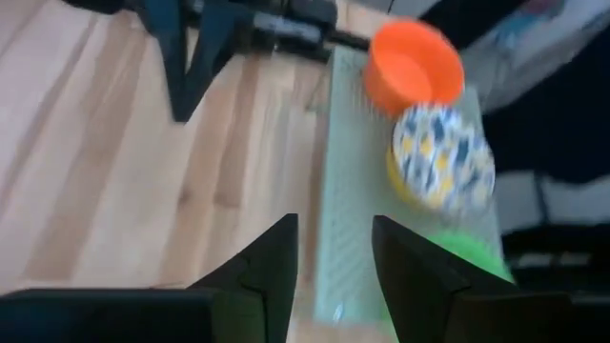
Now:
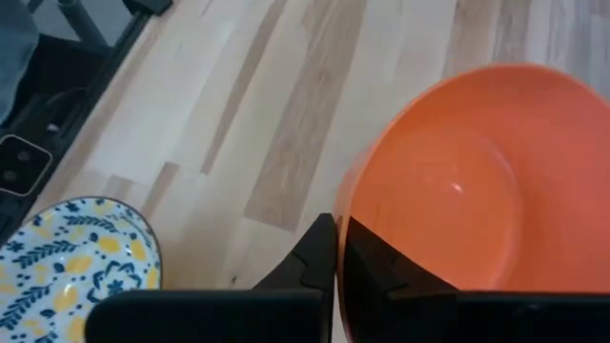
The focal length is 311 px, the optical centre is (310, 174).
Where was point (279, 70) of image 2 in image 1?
[55, 155]
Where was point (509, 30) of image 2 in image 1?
[239, 117]
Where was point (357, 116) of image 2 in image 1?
[124, 189]
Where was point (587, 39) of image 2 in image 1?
[285, 123]
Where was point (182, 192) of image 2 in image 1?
out of view
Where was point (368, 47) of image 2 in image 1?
[134, 132]
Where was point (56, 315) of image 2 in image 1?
out of view
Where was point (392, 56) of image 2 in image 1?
[153, 139]
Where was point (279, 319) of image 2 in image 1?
on the gripper
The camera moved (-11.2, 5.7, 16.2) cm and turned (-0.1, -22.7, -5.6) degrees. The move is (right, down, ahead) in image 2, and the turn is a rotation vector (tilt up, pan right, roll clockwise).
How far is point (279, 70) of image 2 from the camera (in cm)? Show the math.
Same point in image 1: (55, 155)
Lens distortion: small
Without the rotation = (55, 155) rotated by (0.1, 22.7, 5.6) degrees = (219, 143)
Disparity in y = 143 - 70 = 73 px
Pixels from centre = 143 - 174 = -31 px
Depth = (focal length * move down - pixels from centre * move ahead) / disparity = (311 * 5.7 - (-31) * 16.2) / 73 = (1772.7 - (-502.2)) / 73 = 2274.9 / 73 = 31.2 cm
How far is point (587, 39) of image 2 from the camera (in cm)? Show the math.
Same point in image 1: (285, 123)
Lens distortion: small
Without the rotation = (285, 123) rotated by (0.1, 22.7, 5.6) degrees = (417, 124)
Disparity in x = 417 - 587 = -170 px
Pixels from centre = 417 - 310 = 107 px
Depth = (focal length * move right - pixels from centre * move ahead) / disparity = (311 * (-11.2) - 107 * 16.2) / (-170) = (-3483.2 - 1733.4) / (-170) = -5216.6 / (-170) = 30.7 cm
